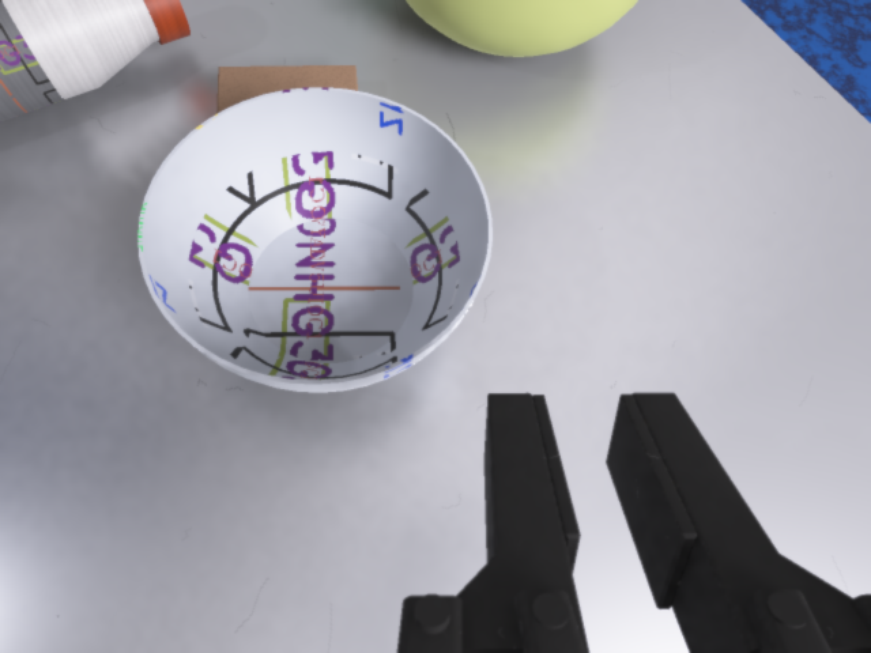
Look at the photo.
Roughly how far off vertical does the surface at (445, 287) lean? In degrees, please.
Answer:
32
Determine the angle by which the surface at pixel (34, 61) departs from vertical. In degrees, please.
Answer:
20
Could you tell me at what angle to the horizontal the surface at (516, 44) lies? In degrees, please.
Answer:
64
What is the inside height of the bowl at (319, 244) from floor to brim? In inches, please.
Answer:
1.8
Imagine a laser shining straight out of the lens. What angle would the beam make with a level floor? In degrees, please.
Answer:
66
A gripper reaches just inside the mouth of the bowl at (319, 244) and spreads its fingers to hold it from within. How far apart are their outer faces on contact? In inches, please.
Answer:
4.0
